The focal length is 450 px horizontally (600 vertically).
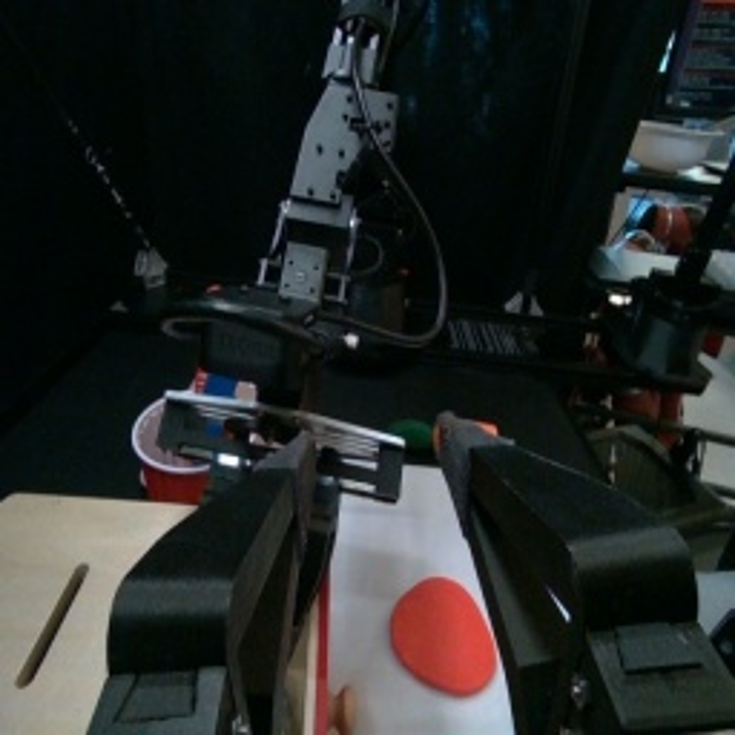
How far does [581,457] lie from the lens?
1.944 ft

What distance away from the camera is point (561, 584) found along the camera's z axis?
0.075 m

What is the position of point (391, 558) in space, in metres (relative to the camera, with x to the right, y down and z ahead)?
(0.023, 0.137, 0.431)

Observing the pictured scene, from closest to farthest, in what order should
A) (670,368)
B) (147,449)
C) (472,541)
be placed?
(472,541), (147,449), (670,368)

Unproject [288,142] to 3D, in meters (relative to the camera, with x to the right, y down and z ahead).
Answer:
(-0.151, -0.323, 0.851)

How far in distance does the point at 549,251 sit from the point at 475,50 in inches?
12.98

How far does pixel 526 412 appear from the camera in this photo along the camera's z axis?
2.197 ft

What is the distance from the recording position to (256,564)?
0.270 ft

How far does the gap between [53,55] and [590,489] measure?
77.4 centimetres

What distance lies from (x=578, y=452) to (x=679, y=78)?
79.4cm

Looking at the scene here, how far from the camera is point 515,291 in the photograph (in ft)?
3.134

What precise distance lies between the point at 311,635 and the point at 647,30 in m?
0.928

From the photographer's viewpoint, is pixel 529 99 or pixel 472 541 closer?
pixel 472 541

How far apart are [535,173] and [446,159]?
0.178 metres

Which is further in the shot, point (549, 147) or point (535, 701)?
point (549, 147)

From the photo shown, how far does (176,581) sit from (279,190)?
0.870 m

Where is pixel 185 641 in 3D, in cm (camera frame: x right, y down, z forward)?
(-2.8, 3.2, 6.9)

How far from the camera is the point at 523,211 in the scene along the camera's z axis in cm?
90.3

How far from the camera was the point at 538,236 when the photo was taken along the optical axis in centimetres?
89.1

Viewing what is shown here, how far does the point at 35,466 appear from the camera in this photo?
0.492 meters

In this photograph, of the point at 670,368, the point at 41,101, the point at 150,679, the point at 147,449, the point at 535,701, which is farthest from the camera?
the point at 670,368

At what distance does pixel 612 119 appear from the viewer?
0.827 meters

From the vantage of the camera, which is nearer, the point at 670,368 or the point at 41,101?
the point at 41,101
